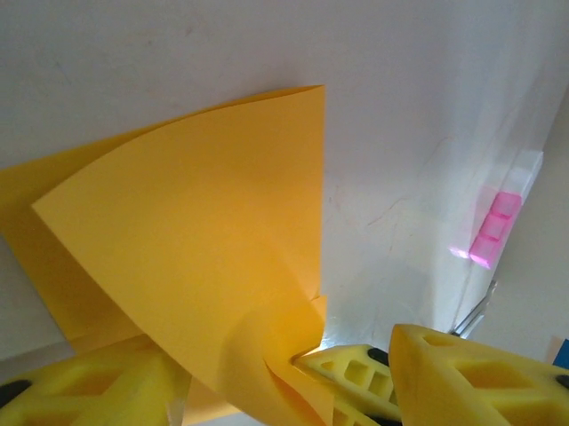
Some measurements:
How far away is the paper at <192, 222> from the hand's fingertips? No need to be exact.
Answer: Roughly 4 cm.
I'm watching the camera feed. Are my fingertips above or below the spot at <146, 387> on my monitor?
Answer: Above.
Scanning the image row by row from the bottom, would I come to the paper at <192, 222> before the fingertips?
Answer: No.
